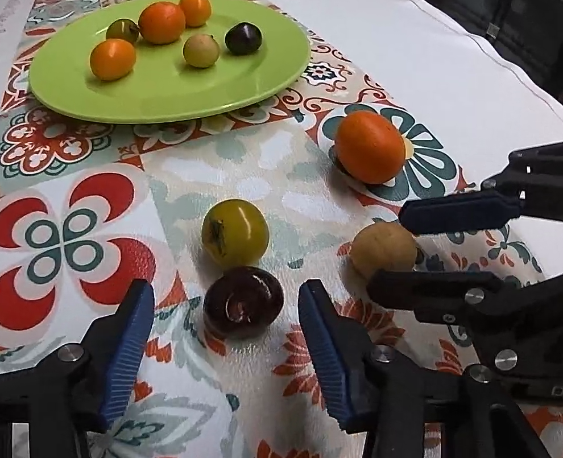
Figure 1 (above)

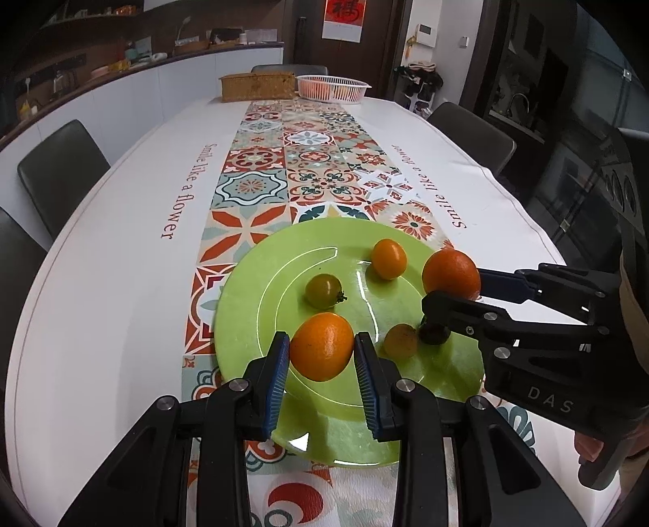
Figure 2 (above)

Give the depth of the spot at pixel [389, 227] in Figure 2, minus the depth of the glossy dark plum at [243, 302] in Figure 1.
12.9cm
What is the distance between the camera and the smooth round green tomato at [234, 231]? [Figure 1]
13.3cm
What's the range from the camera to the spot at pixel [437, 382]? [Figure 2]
16.0cm
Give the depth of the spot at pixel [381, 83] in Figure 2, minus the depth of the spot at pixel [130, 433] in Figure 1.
161.3cm
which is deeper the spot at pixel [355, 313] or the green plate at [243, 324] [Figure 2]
the spot at pixel [355, 313]
